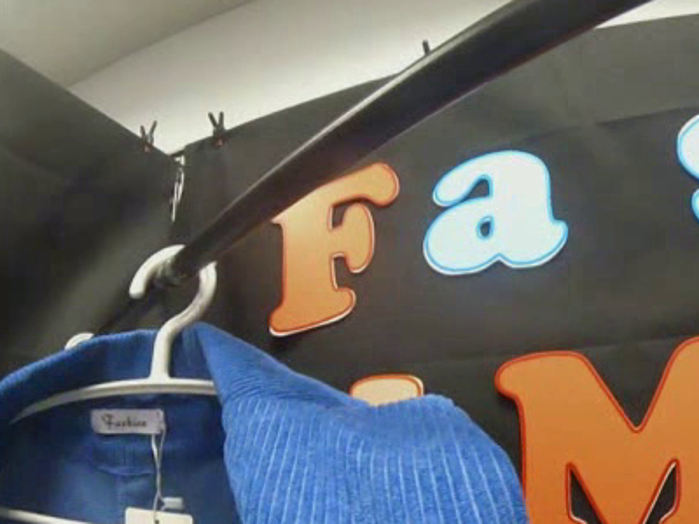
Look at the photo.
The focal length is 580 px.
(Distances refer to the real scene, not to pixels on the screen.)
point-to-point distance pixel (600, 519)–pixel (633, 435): 144 mm.
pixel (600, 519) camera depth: 633 mm.
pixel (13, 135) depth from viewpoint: 1128 mm.
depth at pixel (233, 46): 2023 mm.
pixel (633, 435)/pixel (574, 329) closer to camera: Pixel (633, 435).
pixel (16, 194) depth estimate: 1120 mm.
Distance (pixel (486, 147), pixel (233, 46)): 1455 mm.
